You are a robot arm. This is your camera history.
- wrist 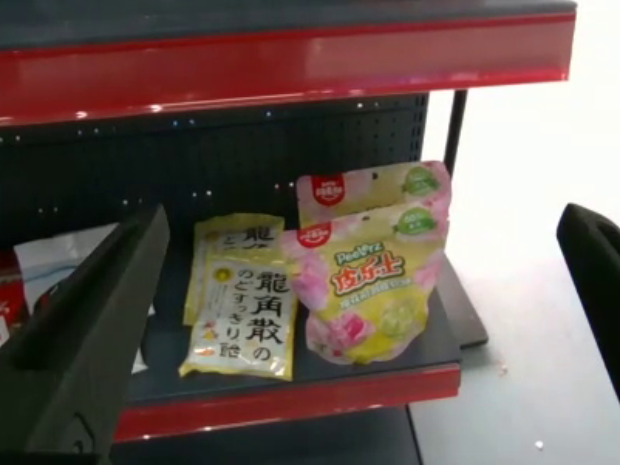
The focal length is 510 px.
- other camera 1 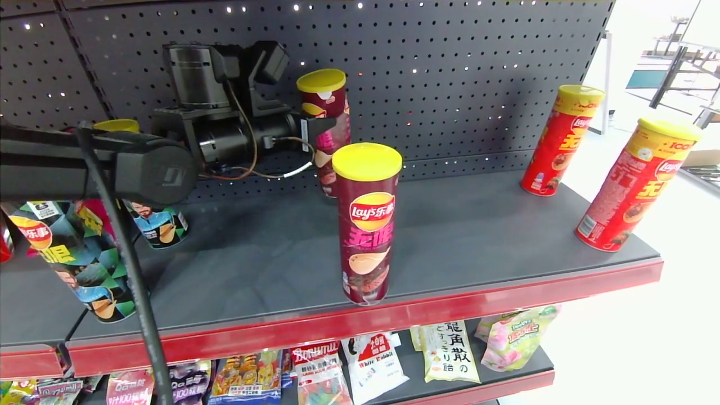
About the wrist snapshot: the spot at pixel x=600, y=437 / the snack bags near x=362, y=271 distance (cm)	83.0
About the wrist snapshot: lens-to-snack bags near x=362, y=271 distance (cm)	53.8
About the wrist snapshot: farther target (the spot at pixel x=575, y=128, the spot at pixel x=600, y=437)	spot at pixel x=575, y=128
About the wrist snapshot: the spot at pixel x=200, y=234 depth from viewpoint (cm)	75.4
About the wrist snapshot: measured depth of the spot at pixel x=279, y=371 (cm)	59.5
